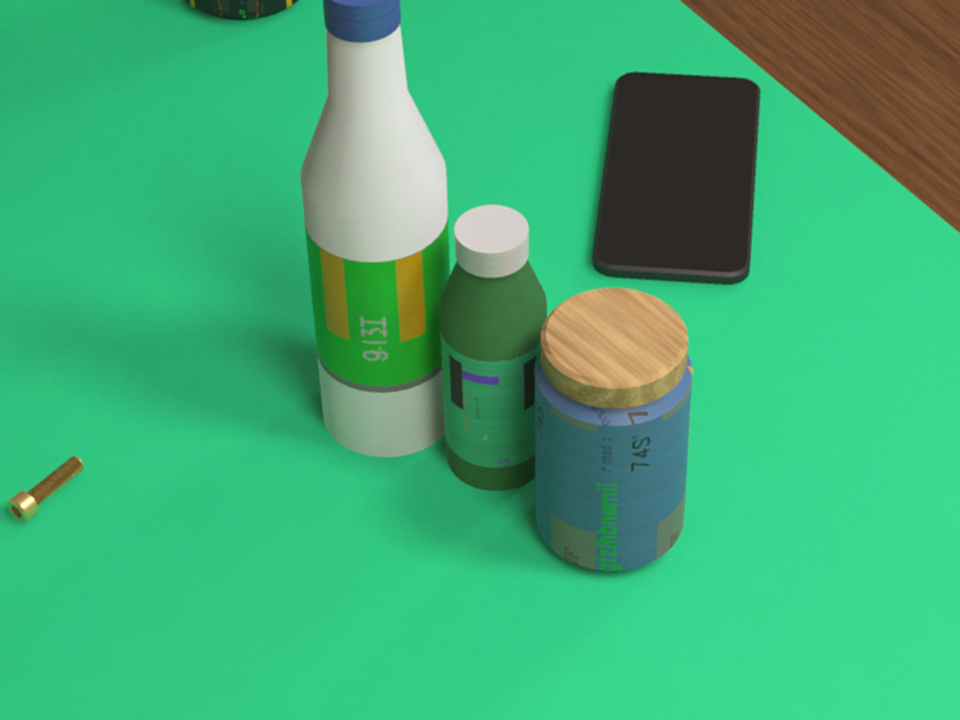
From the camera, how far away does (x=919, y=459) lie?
1.033 metres

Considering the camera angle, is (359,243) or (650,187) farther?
(650,187)

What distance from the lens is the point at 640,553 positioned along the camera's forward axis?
0.977 meters

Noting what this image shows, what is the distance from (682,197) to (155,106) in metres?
0.284

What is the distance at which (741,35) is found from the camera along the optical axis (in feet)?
7.725

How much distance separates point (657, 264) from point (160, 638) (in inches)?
12.10

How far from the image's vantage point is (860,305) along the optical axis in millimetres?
1106

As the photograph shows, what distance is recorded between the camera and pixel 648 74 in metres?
1.225

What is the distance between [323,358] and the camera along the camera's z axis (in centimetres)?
101.9

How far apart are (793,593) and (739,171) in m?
0.268

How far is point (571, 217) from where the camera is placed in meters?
1.156

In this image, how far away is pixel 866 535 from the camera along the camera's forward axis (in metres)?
1.001

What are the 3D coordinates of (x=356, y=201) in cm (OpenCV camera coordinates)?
(-5.0, -6.4, 94.3)

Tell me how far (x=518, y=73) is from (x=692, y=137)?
0.362 feet

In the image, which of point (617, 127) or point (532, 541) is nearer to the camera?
point (532, 541)

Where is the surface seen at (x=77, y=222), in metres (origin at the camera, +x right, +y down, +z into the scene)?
(-0.199, -0.068, 1.162)

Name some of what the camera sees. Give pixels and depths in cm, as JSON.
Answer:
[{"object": "bottle", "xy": [375, 240], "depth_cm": 95.3}, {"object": "jar", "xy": [612, 428], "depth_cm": 92.3}]

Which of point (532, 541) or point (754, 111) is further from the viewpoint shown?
point (754, 111)
